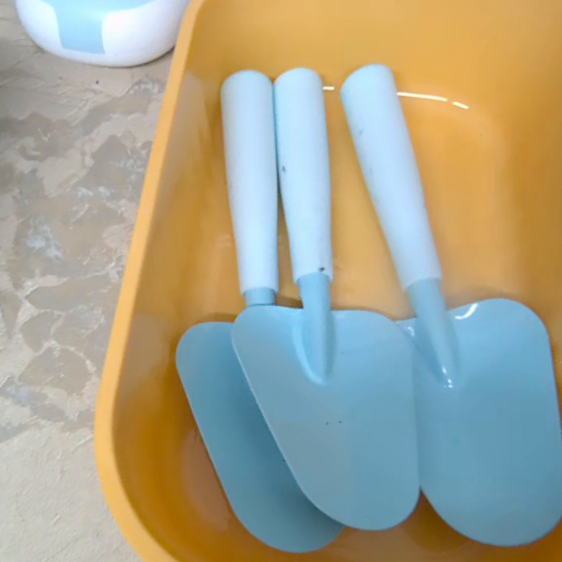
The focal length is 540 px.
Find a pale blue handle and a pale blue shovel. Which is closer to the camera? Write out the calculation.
Pale blue handle: at (245, 89), depth ≈ 25.1 cm
Pale blue shovel: at (488, 396), depth ≈ 19.9 cm
Comparison: 19.9 < 25.1
Answer: pale blue shovel
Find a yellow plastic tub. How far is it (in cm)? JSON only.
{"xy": [494, 43], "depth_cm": 24.4}
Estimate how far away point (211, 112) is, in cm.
24.6
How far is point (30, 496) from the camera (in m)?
0.22
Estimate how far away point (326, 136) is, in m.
0.25
